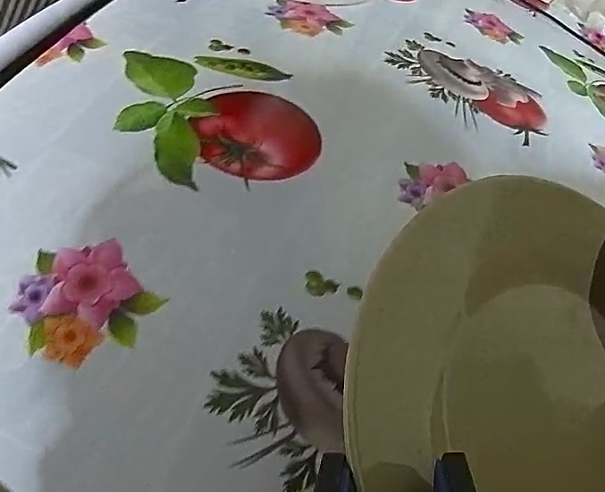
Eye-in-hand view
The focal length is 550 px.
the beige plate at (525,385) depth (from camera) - 5.5 in
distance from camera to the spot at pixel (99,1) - 13.9 in
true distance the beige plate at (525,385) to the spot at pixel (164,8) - 12.2 in
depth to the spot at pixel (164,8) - 12.9 in
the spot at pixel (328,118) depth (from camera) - 11.5 in
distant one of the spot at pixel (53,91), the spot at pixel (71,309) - The spot at pixel (53,91)
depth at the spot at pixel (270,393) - 7.6 in
